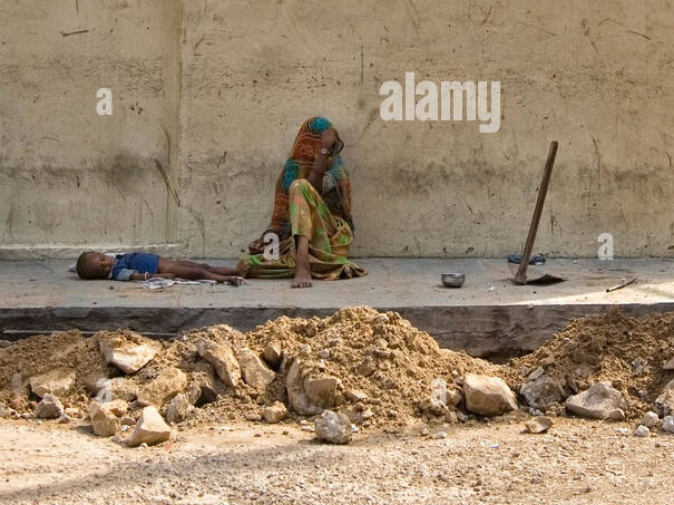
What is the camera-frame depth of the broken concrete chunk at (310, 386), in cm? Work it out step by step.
Edges: (302, 359), (303, 416)
Real size across the view ≈ 25.5 cm
Size in the image = √((303 - 302)² + (416 - 359)²) = 57 px
Focal length ≈ 1250 px
Distance from the camera = focal length · real size / size in the image = 1250 · 25.5 / 57 = 559.2 cm
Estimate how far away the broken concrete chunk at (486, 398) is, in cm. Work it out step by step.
Edges: (463, 396), (515, 396)
Real size across the view ≈ 23.6 cm
Size in the image = 515 - 463 = 52 px
Distance from the camera = focal length · real size / size in the image = 1250 · 23.6 / 52 = 567.3 cm
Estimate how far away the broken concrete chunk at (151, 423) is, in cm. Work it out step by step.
Edges: (126, 440), (169, 439)
Real size across the view ≈ 17.7 cm
Size in the image = √((169 - 126)² + (440 - 439)²) = 43 px
Distance from the camera = focal length · real size / size in the image = 1250 · 17.7 / 43 = 514.5 cm
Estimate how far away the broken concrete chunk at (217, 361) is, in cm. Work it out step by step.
Edges: (201, 340), (240, 386)
Real size across the view ≈ 28.4 cm
Size in the image = √((240 - 201)² + (386 - 340)²) = 60 px
Distance from the camera = focal length · real size / size in the image = 1250 · 28.4 / 60 = 591.7 cm
